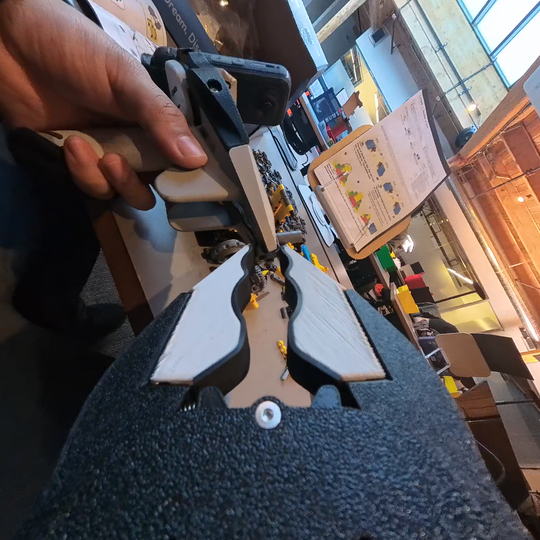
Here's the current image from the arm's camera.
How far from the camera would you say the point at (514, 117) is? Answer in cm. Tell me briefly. Measured from the camera, the point at (514, 117) is 346.8cm away.
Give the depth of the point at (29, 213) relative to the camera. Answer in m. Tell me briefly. Relative to the camera, the point at (29, 213) sits at a depth of 0.229m.
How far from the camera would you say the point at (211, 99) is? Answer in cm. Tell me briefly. Seen from the camera, the point at (211, 99) lies at a depth of 13.1cm.
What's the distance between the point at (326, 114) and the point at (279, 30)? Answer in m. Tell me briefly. Taking depth into account, the point at (326, 114) and the point at (279, 30) are 2.507m apart.
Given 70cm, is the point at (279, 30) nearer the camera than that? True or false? true
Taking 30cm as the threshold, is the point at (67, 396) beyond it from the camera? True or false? false
